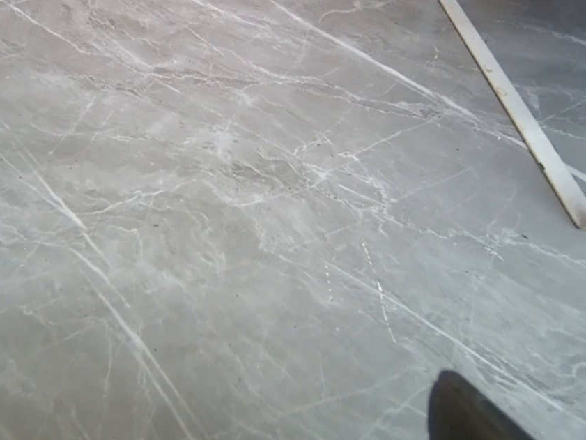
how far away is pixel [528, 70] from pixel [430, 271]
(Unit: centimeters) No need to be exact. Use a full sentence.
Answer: Pixel [430, 271] and pixel [528, 70] are 17 cm apart.
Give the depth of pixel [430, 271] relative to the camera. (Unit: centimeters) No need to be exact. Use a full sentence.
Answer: The range from the camera to pixel [430, 271] is 22 cm.
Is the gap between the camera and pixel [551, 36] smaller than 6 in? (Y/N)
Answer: N
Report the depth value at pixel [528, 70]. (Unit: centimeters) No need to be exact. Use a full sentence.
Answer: The z-distance from the camera to pixel [528, 70] is 31 cm.
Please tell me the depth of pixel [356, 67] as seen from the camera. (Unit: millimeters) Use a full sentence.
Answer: The distance from the camera to pixel [356, 67] is 291 mm.
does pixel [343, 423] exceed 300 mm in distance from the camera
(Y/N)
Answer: N
